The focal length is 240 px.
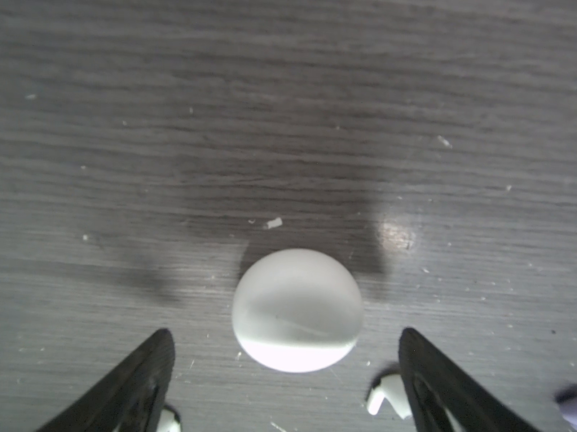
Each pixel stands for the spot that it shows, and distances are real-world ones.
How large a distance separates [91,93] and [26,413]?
18.9cm

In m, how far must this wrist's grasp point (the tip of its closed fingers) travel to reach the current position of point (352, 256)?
0.043

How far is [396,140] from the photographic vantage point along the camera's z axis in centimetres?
7.7

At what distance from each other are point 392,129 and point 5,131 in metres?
0.122

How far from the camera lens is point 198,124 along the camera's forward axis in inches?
2.90

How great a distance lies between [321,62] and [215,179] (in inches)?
1.86

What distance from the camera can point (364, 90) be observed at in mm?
71

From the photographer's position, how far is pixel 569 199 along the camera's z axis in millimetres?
88

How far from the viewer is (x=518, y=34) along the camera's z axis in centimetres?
6.5

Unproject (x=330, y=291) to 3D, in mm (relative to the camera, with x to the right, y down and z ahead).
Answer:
(14, 23, 82)

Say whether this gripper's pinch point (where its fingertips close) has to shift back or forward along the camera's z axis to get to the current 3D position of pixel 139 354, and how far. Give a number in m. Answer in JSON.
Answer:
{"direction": "back", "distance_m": 0.018}

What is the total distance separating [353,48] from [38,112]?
9.6cm

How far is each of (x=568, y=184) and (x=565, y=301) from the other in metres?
0.057

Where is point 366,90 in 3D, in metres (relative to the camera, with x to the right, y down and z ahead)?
(0.023, -0.035, 0.071)

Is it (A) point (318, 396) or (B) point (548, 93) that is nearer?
(B) point (548, 93)

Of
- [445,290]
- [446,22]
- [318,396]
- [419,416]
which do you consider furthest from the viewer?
[318,396]

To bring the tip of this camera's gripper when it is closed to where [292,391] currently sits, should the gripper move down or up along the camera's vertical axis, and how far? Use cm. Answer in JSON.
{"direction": "down", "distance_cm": 4.4}

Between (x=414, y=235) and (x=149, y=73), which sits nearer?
(x=149, y=73)

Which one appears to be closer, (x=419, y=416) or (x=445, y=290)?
(x=419, y=416)

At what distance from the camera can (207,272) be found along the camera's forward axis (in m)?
0.100

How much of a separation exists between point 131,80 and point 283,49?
4.5cm

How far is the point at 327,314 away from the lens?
0.275 feet

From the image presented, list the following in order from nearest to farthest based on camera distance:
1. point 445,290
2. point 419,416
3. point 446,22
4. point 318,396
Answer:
1. point 446,22
2. point 419,416
3. point 445,290
4. point 318,396

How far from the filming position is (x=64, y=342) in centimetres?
11.7

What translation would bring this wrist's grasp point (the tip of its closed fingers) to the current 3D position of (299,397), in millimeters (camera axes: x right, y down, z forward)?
(9, 48, 44)

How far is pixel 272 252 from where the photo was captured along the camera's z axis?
0.096 m

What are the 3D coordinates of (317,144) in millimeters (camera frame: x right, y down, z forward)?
(9, -22, 77)
